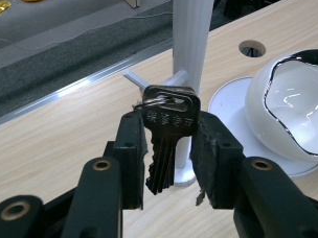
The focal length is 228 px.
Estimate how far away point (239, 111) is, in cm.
33.2
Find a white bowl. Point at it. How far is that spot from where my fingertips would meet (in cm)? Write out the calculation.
Where the fingertips would meet: pixel (168, 127), depth ≈ 11.4 cm
White bowl: pixel (309, 110), depth ≈ 30.9 cm
Ahead = object depth - fingertip depth = 30.9 - 11.4 = 19.5 cm
Right of the fingertips ≈ 20.9 cm
Down from the fingertips ≈ -1.1 cm
Distance = sqrt(ahead^2 + right^2 + down^2) = sqrt(19.5^2 + 20.9^2 + (-1.1)^2) = 28.6 cm
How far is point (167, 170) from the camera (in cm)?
10.9
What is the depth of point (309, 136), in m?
0.30
